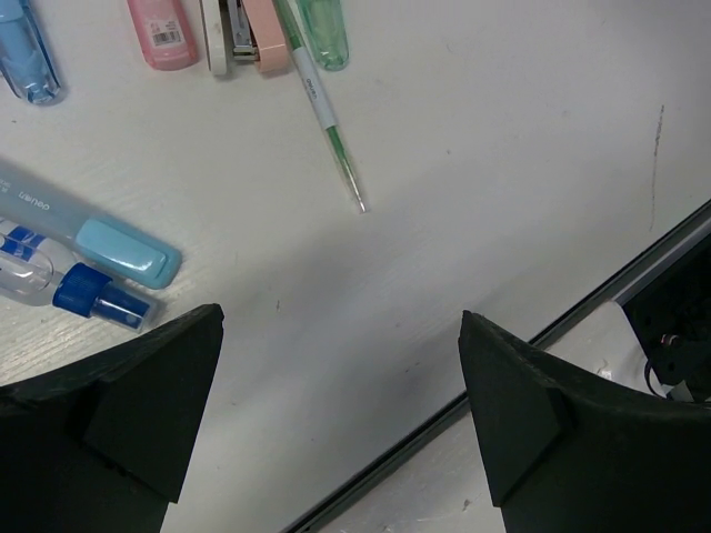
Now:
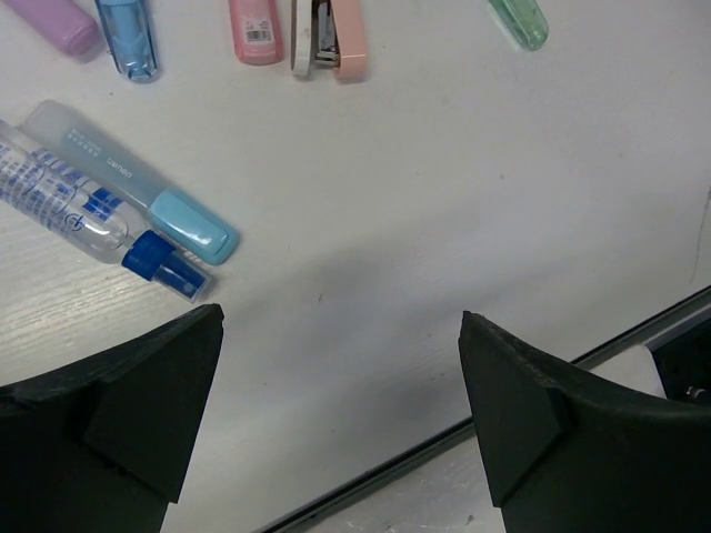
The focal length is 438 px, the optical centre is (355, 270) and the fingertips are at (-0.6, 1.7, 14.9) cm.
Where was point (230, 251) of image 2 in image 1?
[173, 272]
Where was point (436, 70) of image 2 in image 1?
[364, 50]
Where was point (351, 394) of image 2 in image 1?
[327, 398]
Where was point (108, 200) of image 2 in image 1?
[28, 239]
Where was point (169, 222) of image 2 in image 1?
[100, 252]
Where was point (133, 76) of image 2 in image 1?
[35, 98]
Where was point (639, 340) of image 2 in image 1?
[609, 296]
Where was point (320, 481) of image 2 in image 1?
[307, 493]
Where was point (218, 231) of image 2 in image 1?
[155, 253]
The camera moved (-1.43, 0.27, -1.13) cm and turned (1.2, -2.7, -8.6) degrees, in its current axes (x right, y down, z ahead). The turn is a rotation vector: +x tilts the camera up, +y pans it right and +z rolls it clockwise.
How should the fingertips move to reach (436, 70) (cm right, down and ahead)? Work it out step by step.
Same point in image 1: (364, 50)
Lens distortion: small
Corrected for the turn = (364, 50) rotated by (-1.2, 2.7, 8.6) degrees = (416, 66)
Disparity in x = 416 - 436 = -20 px
Pixels from centre = 416 - 355 = 61 px
Depth = (focal length * move right - pixels from centre * move ahead) / disparity = (438 * (-1.43) - 61 * (-1.13)) / (-20) = (-626.34 - (-68.93)) / (-20) = -557.41 / (-20) = 27.9 cm
Right of the camera = (x - centre x) * depth / focal length = (436 - 355) * 27.9 / 438 = 5.2 cm
Down from the camera = (y - centre y) * depth / focal length = (70 - 270) * 27.9 / 438 = -12.7 cm
From the fingertips = (right, down, depth) - fingertips = (5.2, -12.7, 27.9) - (-0.6, 1.7, 14.9) = (5.8, -14.4, 13.0) cm
Would closing now pinch that exact spot? no
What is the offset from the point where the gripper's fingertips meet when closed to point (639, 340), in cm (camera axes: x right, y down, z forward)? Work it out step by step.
Same point in image 1: (609, 296)
Lens distortion: small
Corrected for the turn = (609, 296) rotated by (-1.2, 2.7, 8.6) degrees = (630, 347)
Disparity in x = 630 - 639 = -9 px, too small to triangulate
Depth by eye ~ 31.2 cm
Right of the camera ~ 20.5 cm
Down from the camera ~ 5.0 cm
From the fingertips = (right, down, depth) - fingertips = (20.5, 5.0, 31.2) - (-0.6, 1.7, 14.9) = (21.1, 3.3, 16.3) cm
Would closing now pinch that exact spot? no
